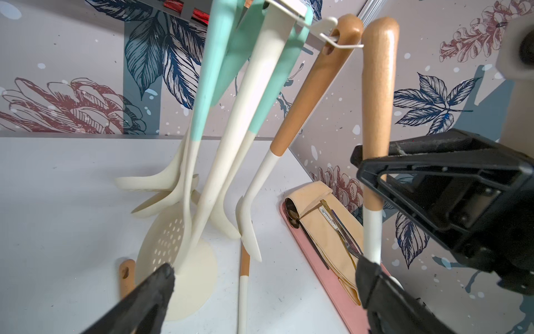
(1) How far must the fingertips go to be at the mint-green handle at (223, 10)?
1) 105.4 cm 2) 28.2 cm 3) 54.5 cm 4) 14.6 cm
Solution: 4) 14.6 cm
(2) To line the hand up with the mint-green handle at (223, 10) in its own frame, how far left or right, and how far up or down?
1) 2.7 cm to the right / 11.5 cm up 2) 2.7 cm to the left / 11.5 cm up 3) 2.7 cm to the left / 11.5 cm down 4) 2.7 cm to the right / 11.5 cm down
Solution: 2) 2.7 cm to the left / 11.5 cm up
